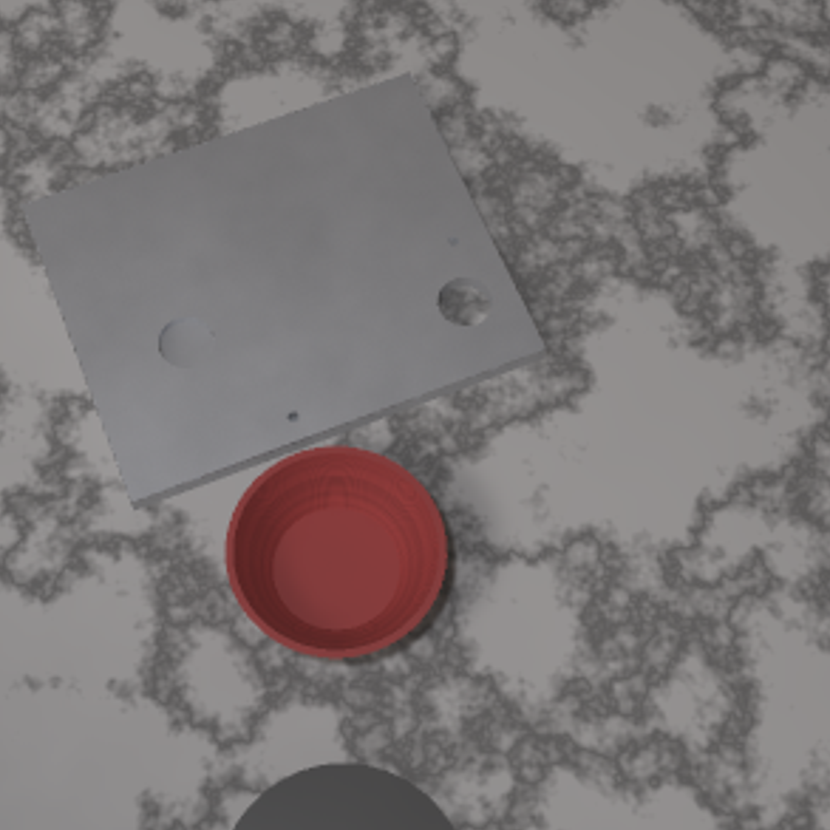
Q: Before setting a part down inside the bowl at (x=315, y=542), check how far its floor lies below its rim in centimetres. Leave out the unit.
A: 2.2
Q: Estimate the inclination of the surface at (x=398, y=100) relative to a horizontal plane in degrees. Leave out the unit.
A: 0
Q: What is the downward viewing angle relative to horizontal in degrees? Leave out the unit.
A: 67
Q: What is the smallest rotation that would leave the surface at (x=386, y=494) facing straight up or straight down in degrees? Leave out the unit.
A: 58
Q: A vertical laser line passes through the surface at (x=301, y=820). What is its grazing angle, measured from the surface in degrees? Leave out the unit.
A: 90
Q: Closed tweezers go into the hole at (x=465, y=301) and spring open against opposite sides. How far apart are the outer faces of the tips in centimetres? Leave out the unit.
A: 2.2
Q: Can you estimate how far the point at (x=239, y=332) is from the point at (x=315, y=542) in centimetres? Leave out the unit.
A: 9.2
